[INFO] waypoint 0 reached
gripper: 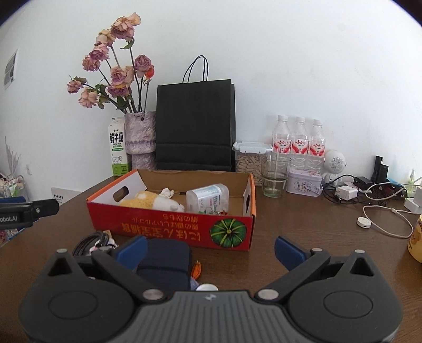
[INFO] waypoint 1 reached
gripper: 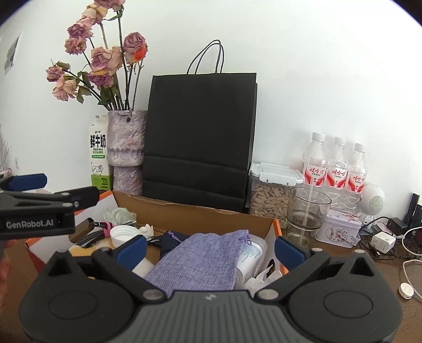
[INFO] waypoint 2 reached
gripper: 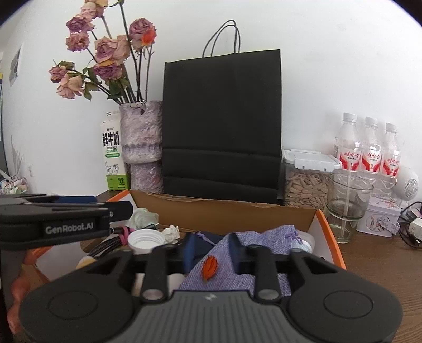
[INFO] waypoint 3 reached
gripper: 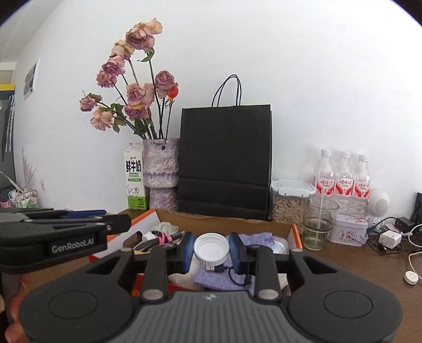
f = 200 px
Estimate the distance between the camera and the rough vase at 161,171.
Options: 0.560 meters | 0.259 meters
0.560 meters
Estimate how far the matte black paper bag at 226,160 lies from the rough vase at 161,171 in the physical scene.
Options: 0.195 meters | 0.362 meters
0.195 meters
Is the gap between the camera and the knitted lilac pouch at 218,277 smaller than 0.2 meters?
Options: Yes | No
No
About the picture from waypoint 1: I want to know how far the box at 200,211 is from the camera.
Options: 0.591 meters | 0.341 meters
0.341 meters
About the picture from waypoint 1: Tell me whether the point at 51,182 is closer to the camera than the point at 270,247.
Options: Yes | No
No
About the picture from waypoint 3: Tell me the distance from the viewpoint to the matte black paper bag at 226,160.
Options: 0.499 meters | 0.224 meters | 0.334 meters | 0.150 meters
0.499 meters
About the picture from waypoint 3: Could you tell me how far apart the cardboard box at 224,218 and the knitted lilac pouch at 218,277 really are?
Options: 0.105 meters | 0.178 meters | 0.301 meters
0.178 meters
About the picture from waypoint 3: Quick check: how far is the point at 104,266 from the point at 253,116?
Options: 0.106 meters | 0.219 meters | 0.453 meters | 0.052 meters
0.453 meters
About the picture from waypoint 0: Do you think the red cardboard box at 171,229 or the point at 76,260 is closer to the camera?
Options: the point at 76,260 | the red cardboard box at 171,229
the point at 76,260
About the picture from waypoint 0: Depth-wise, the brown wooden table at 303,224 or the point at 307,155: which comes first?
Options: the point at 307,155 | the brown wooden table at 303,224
the brown wooden table at 303,224
